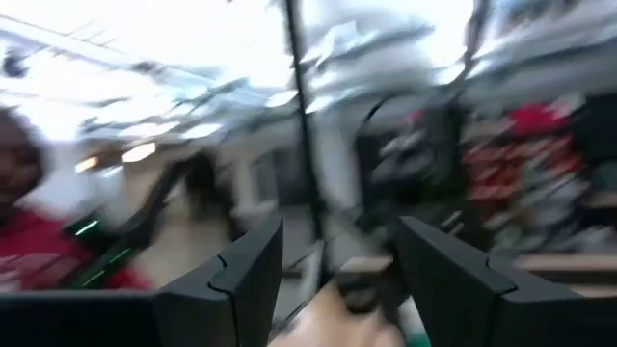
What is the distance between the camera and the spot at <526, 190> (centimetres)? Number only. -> 203
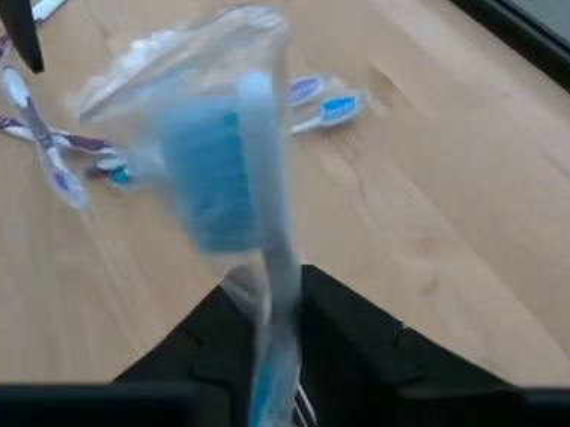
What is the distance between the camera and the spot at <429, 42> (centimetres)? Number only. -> 42
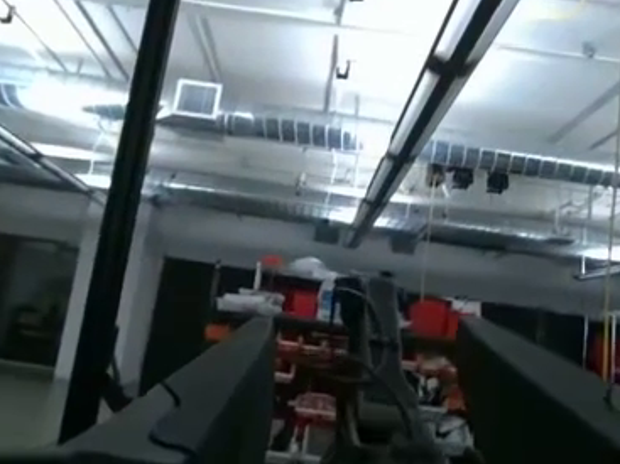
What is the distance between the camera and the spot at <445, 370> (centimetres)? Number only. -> 230
